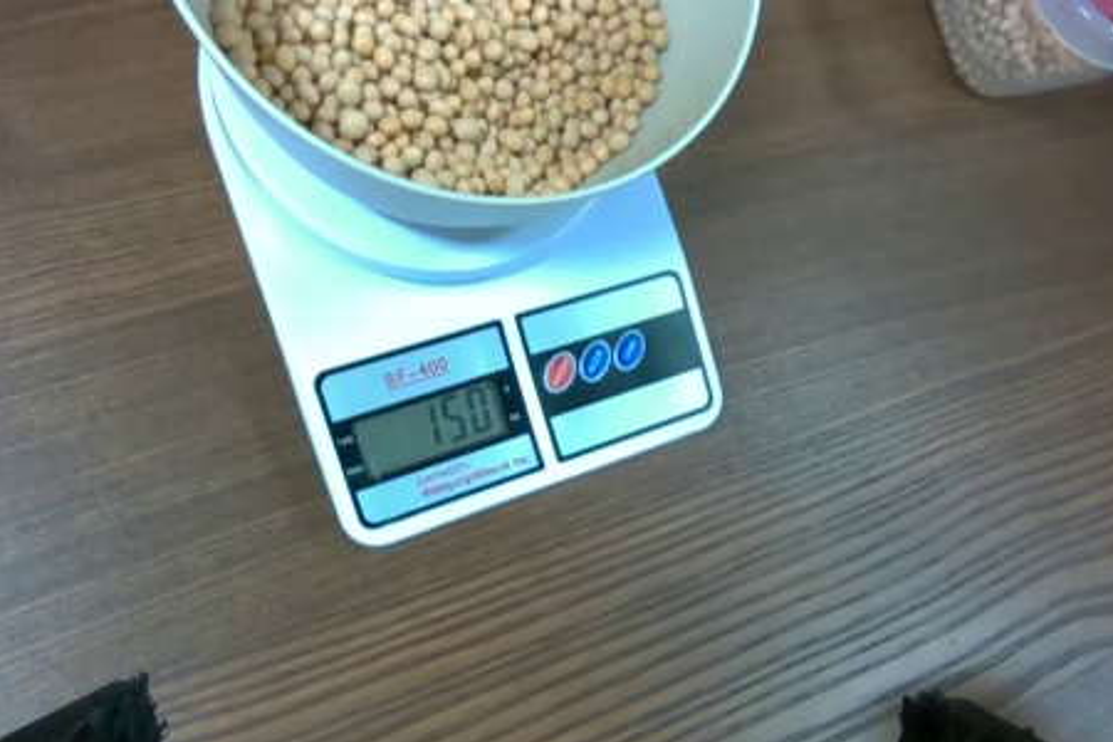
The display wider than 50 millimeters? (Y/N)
N

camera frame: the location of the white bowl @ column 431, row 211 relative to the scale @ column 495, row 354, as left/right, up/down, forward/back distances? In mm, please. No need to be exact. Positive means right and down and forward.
[-12, -30, -70]

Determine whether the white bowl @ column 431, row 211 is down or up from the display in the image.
up

